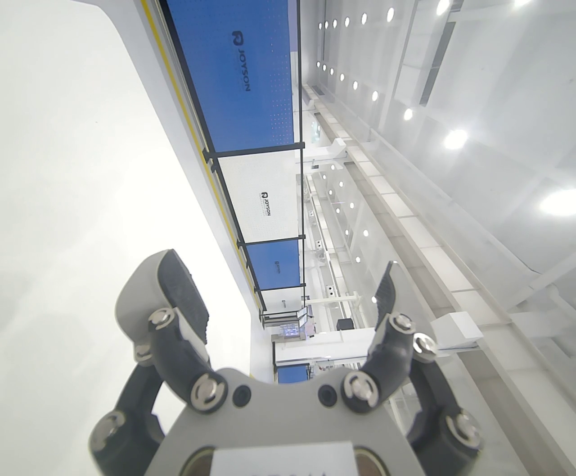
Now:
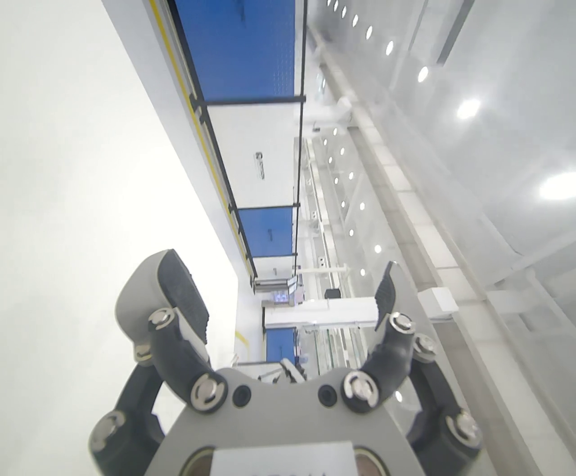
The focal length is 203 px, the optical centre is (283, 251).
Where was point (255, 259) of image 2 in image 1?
[264, 292]
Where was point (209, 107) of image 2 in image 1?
[219, 158]
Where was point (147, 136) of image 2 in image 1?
[179, 197]
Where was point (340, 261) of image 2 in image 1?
[350, 289]
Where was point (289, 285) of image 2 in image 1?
[299, 317]
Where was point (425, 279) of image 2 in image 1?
[441, 304]
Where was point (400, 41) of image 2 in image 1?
[384, 90]
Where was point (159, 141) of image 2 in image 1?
[187, 200]
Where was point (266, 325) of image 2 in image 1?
[277, 363]
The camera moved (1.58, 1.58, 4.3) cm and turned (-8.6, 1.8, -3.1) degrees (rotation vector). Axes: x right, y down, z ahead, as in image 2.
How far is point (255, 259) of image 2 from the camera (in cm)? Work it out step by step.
Same point in image 1: (264, 292)
Lens distortion: small
Without the rotation = (264, 292) rotated by (8.6, -1.8, 3.1) degrees = (257, 260)
Shift in x = 257 − 255 = 2 px, too small to triangulate
Depth ≈ 376.1 cm
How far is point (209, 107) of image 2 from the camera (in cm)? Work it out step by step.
Same point in image 1: (219, 158)
Lens distortion: small
Without the rotation = (219, 158) rotated by (8.6, -1.8, 3.1) degrees = (212, 113)
Shift in y = 113 − 107 = 6 px, too small to triangulate
Depth ≈ 194.3 cm
